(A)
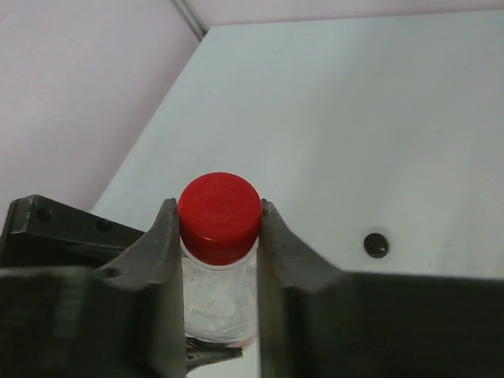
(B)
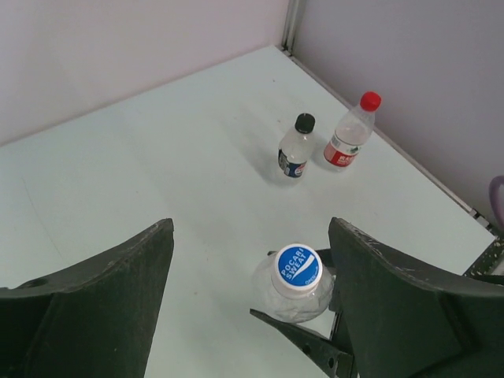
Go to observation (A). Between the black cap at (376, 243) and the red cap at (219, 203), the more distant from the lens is the black cap.
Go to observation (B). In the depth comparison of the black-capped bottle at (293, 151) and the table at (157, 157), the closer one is the black-capped bottle.
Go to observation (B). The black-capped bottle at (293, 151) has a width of 5.4 cm.
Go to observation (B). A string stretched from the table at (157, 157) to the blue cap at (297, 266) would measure 49.0 cm.
